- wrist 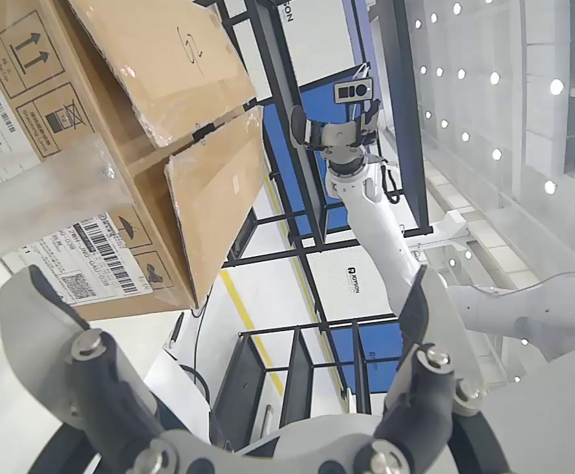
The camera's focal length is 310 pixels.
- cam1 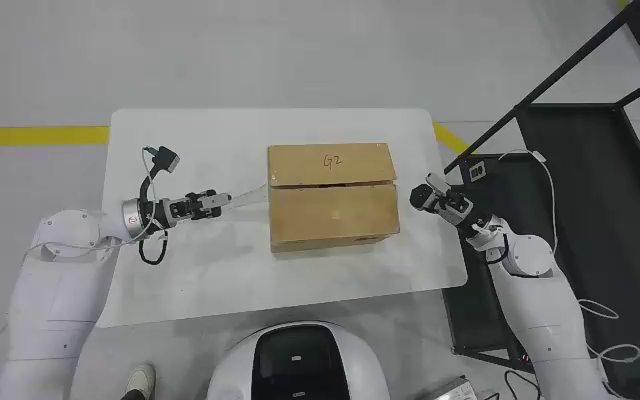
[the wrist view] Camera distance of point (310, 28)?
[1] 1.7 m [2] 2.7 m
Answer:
[2] 2.7 m
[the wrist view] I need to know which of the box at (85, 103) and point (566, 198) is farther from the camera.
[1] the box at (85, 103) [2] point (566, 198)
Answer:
[2] point (566, 198)
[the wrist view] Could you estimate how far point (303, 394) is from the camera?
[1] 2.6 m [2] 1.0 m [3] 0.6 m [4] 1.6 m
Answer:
[4] 1.6 m
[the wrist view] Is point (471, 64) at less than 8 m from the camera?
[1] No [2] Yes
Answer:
[2] Yes
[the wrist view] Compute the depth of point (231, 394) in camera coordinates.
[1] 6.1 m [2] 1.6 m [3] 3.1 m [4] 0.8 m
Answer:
[2] 1.6 m
